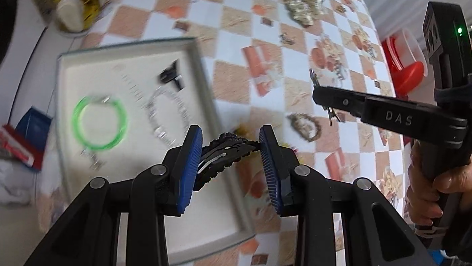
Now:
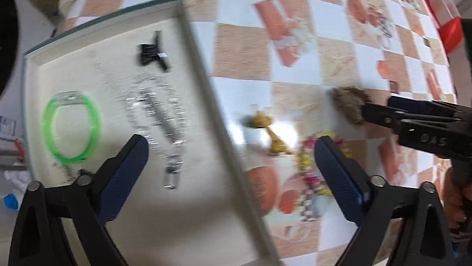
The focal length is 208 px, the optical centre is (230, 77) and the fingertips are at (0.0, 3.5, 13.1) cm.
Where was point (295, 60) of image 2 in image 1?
[267, 92]
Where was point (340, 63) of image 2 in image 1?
[299, 97]
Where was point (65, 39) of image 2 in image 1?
[98, 52]
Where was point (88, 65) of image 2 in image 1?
[116, 76]
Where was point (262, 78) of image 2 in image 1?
[243, 102]
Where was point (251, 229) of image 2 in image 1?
[232, 208]
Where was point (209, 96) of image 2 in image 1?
[210, 112]
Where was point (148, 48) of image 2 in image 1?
[169, 72]
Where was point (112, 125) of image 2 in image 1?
[135, 124]
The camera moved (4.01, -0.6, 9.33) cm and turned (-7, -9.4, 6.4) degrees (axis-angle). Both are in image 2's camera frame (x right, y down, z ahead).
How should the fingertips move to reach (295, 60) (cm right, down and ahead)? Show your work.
Same point in image 1: (267, 92)
Lens distortion: small
Corrected for the turn = (267, 92) rotated by (7, 9.4, -6.4) degrees = (304, 60)
Parallax in x = 304 - 295 = 9 px, too small to triangulate
Depth by eye ≈ 23.2 cm
Right of the camera ≈ 7.5 cm
Down from the camera ≈ -2.0 cm
From the fingertips = (right, down, depth) - fingertips = (7.5, -2.0, 23.2) - (0.0, 3.5, 13.1) = (7.5, -5.5, 10.1) cm
Would the fingertips close on that exact spot? no
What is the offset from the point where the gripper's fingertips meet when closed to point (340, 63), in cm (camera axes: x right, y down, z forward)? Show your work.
Same point in image 1: (299, 97)
Lens distortion: too large to triangulate
Depth by eye ≈ 23.9 cm
Right of the camera ≈ 14.0 cm
Down from the camera ≈ -1.8 cm
From the fingertips = (right, down, depth) - fingertips = (14.0, -1.8, 23.9) - (0.0, 3.5, 13.1) = (14.0, -5.3, 10.8) cm
Would the fingertips close on that exact spot? no
